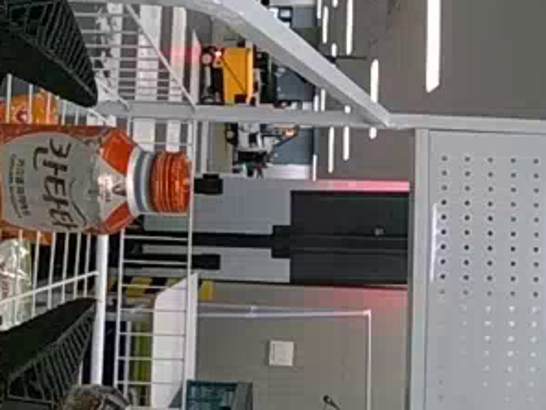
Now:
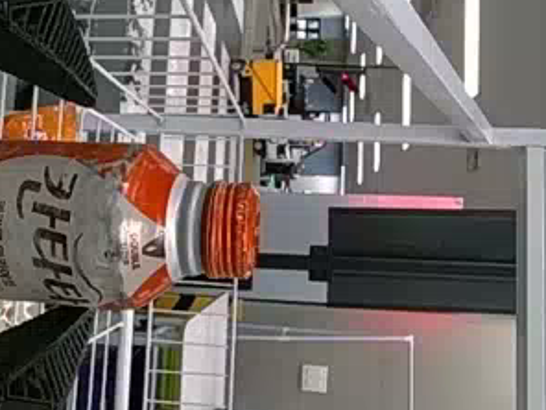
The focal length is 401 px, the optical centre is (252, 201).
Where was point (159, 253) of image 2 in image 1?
[122, 193]
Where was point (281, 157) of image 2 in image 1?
[253, 146]
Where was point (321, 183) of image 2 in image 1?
[294, 172]
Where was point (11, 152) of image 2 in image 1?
[27, 129]
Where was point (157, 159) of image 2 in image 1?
[121, 135]
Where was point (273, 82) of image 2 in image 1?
[244, 71]
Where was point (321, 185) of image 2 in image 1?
[293, 174]
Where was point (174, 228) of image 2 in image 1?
[132, 179]
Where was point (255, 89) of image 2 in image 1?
[226, 78]
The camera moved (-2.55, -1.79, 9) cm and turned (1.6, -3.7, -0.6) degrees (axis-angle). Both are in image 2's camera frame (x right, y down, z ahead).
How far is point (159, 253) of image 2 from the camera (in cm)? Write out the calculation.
In image 1: (122, 193)
Lens distortion: small
Corrected for the turn = (122, 193) rotated by (-1.6, 3.7, 0.6) degrees = (150, 203)
Parallax in y = 203 - 253 = -50 px
Pixels from centre = 203 - 201 = 2 px
Depth = (focal length * move down - pixels from centre * move ahead) / parallax = (401 * (-1.79) - 2 * 9) / (-50) = (-717.79 - 18) / (-50) = -735.79 / (-50) = 14.7 cm
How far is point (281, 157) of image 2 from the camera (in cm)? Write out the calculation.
In image 1: (253, 146)
Lens distortion: small
Corrected for the turn = (253, 146) rotated by (-1.6, 3.7, 0.6) degrees = (279, 157)
Parallax in x = 279 - 281 = -2 px, too small to triangulate
Depth by eye: about 743.0 cm
